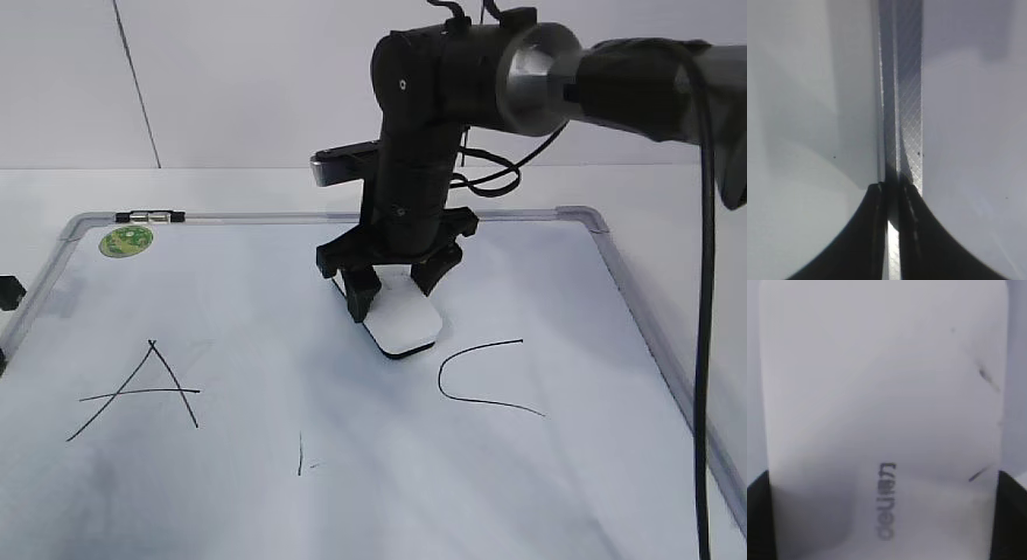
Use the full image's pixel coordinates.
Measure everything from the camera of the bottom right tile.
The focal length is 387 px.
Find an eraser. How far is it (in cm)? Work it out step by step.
Location: (881, 419)
Endpoints: (765, 426), (1000, 426)
Size in pixels = 1000 - 765 = 235 px
Real size ≈ 5.9 cm
Depth = focal length × real size / size in pixels = 387 × 5.9 / 235 = 9.7 cm
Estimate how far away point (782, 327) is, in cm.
9.1
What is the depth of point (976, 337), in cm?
9.2
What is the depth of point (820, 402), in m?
0.095
